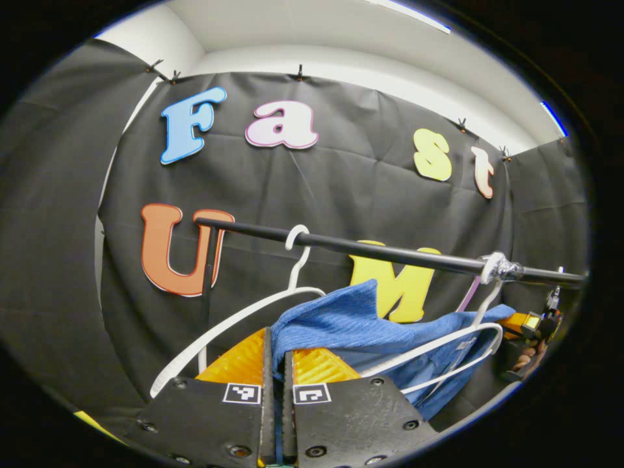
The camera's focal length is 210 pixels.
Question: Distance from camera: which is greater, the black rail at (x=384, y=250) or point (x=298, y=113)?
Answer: point (x=298, y=113)

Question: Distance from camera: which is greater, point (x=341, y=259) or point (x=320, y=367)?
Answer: point (x=341, y=259)

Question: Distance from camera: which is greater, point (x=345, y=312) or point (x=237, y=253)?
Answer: point (x=237, y=253)

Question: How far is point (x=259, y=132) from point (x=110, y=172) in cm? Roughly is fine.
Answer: ~54cm

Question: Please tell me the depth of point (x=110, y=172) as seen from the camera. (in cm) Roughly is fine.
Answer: ~41cm

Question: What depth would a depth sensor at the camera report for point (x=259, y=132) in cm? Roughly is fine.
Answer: ~54cm

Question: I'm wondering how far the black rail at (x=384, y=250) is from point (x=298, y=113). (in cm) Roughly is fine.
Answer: ~59cm

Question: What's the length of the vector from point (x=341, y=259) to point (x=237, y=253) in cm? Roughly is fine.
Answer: ~28cm

